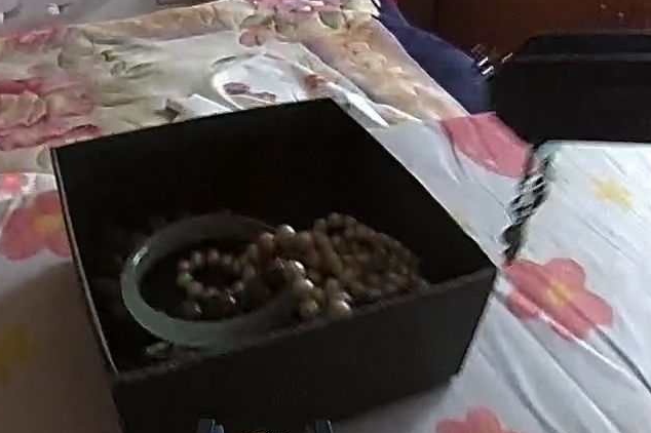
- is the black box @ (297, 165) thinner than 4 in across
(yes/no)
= no
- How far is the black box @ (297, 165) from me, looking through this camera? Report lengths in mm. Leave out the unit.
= 286
